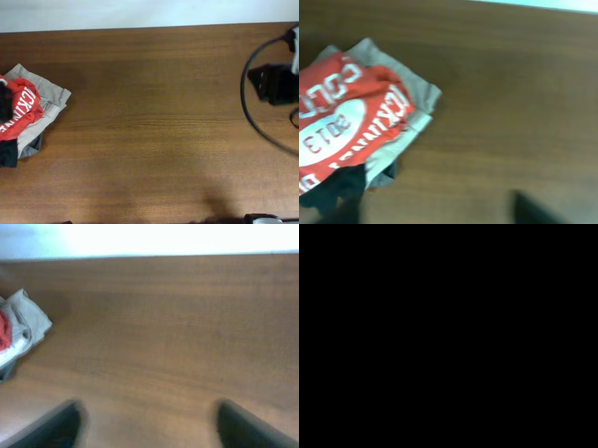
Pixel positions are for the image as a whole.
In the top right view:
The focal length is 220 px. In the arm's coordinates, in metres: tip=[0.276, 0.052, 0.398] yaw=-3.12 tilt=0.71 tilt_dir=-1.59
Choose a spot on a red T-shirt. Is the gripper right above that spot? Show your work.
Red T-shirt: at (307, 133)
Going straight down, the gripper lands at: (430, 185)
Error right in the image ≈ -0.177 m
Error up in the image ≈ 0.073 m
Image right, in the arm's axes = (cos(yaw), sin(yaw)) = (cos(-3.12), sin(-3.12)) = (-1.000, -0.022)
Image up, in the arm's axes = (-sin(yaw), cos(yaw)) = (0.022, -1.000)
Move = error right × image right + error up × image up = -0.177 × (-1.000, -0.022) + 0.073 × (0.022, -1.000) = (0.179, -0.069) m
Goal = tip + move = (0.276, 0.052) + (0.179, -0.069) = (0.455, -0.017) m
Length of the move = √(0.179² + (-0.069)²) = 0.192 m
Lined up (within 0.02 m)? 0.192 ≥ 0.02, so no
